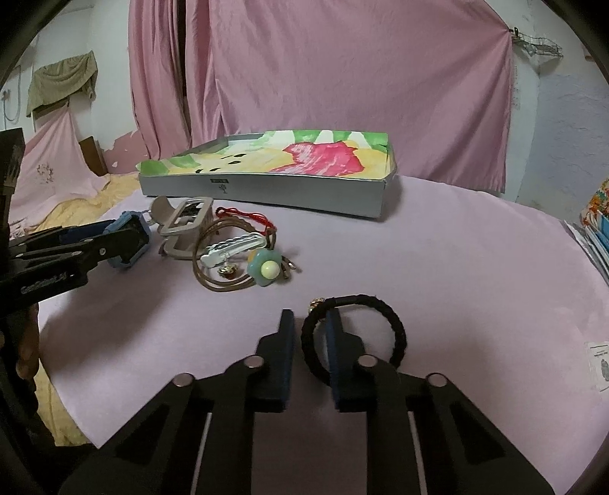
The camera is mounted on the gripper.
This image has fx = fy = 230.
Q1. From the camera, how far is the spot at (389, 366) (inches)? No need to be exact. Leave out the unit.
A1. 3

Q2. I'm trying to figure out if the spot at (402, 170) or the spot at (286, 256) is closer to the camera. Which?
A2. spot at (286, 256)

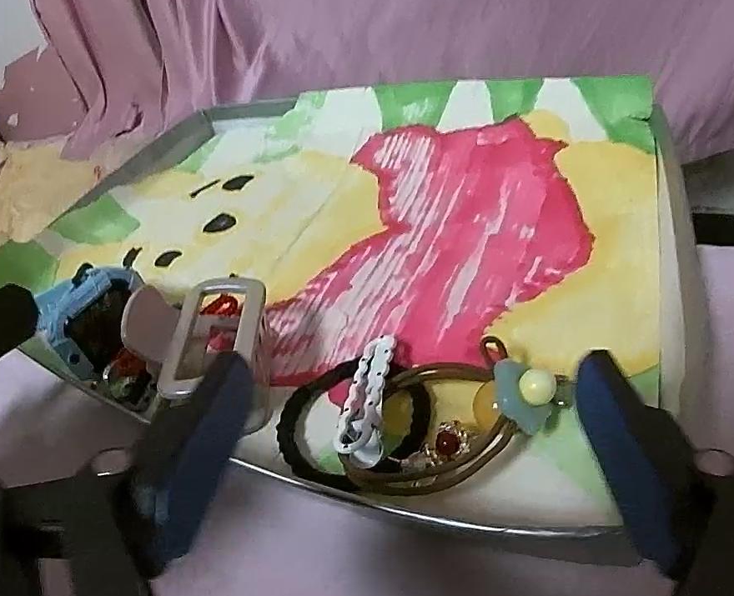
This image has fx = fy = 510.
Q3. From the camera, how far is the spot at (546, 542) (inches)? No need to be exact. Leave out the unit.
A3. 4

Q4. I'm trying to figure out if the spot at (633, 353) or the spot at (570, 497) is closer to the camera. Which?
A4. spot at (570, 497)

